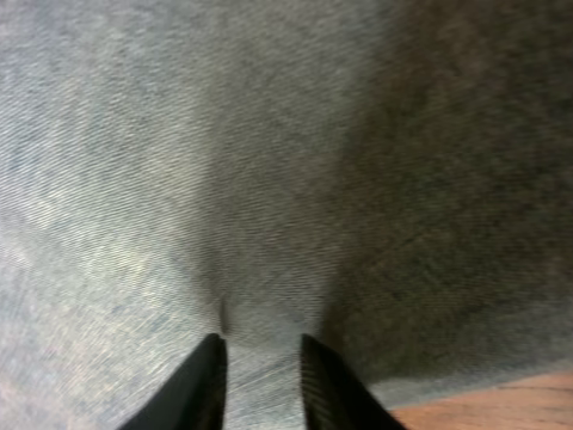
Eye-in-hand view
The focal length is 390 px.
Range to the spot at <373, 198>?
Around 73 millimeters
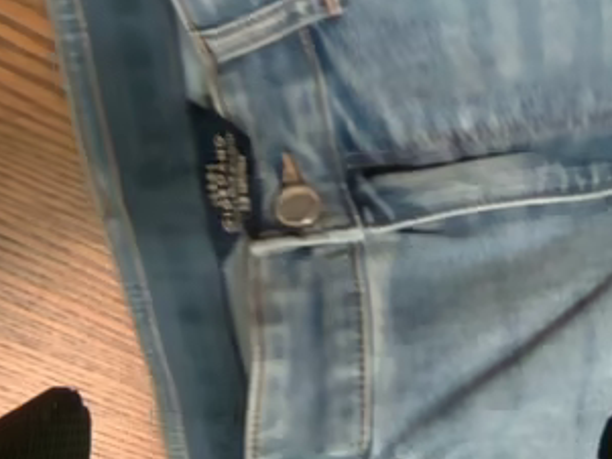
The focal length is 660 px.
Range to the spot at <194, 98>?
Around 232 millimeters
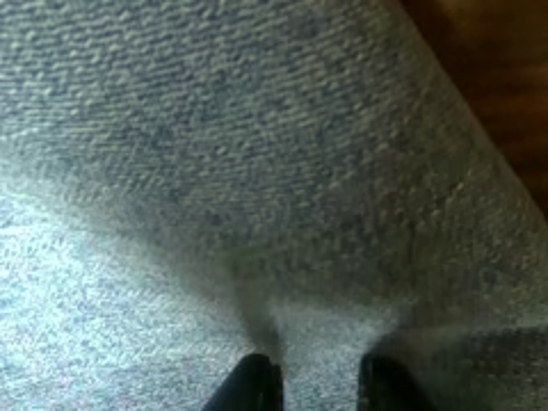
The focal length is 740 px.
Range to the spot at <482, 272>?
Around 80 millimeters
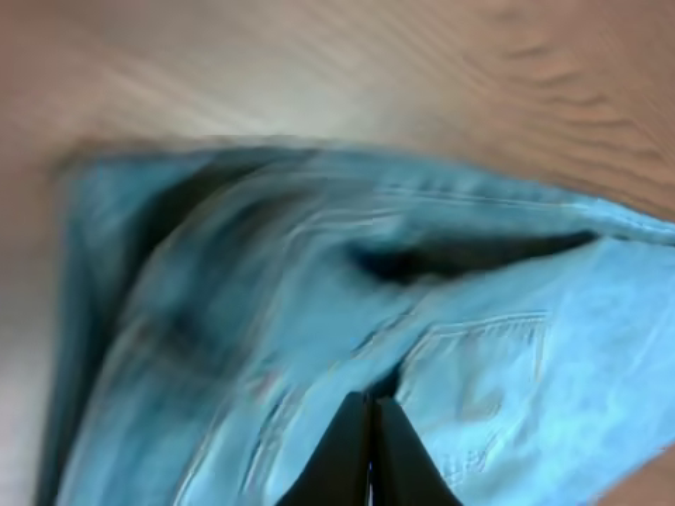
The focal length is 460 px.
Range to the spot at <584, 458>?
Around 377 millimeters
